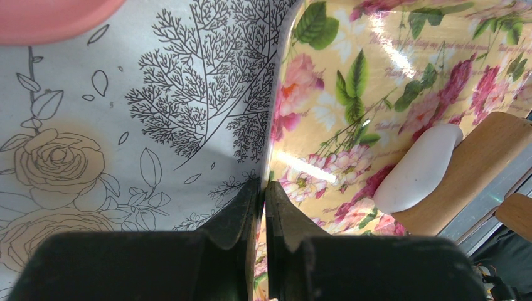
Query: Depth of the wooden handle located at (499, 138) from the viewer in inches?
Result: 7.2 inches
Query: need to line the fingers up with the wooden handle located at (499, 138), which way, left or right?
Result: right
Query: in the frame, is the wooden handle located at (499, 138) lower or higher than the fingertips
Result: higher
